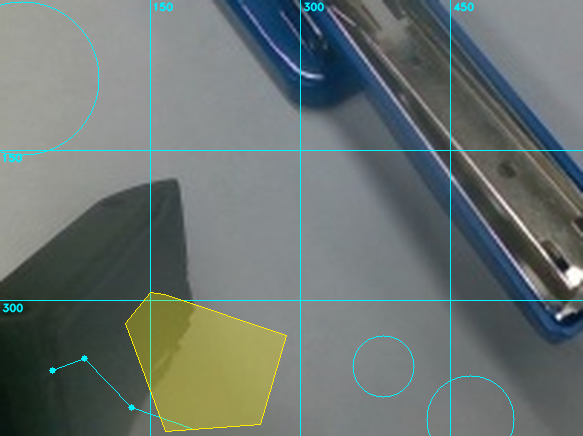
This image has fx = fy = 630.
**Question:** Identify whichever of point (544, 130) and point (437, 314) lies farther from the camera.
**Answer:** Point (437, 314).

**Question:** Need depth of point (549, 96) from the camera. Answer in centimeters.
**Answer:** 15.7 cm.

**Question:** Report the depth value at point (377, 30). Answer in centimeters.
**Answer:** 13.3 cm.

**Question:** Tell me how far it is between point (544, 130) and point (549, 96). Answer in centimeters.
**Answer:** 4.4 cm.

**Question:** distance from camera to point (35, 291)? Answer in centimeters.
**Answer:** 7.2 cm.

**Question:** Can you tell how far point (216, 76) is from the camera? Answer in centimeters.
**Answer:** 17.7 cm.

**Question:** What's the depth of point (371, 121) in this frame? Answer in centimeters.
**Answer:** 16.4 cm.

